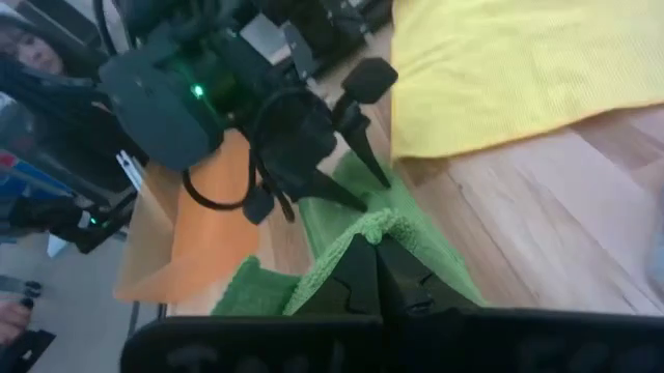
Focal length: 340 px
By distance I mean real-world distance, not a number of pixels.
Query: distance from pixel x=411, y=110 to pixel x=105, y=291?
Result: About 276.7 cm
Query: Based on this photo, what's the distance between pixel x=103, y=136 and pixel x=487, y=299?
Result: About 57.1 cm
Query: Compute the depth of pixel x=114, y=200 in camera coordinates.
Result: About 69.3 cm
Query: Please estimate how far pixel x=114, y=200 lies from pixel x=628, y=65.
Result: About 82.1 cm
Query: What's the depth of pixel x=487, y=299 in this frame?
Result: About 24.0 cm
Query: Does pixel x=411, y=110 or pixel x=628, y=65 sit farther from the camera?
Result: Pixel x=411, y=110
